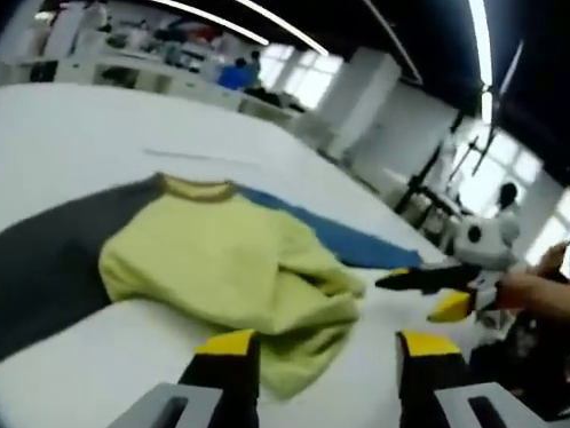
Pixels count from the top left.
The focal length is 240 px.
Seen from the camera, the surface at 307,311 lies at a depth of 6.6 inches.
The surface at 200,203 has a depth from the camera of 12.1 inches.
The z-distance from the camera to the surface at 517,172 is 109.0 inches.
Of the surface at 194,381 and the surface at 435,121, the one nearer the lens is the surface at 194,381.
